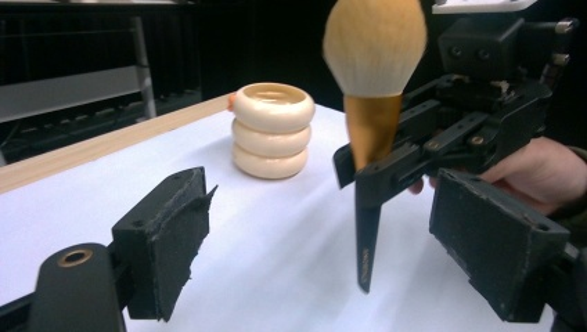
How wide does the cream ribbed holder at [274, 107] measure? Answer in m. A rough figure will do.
roughly 0.10 m
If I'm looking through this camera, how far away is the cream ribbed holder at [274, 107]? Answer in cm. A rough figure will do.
The camera is 33 cm from the cream ribbed holder at [274, 107].
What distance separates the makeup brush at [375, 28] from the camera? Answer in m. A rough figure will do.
Depth: 0.14 m.
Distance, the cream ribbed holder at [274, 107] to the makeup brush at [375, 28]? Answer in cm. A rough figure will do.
About 20 cm, straight-line.
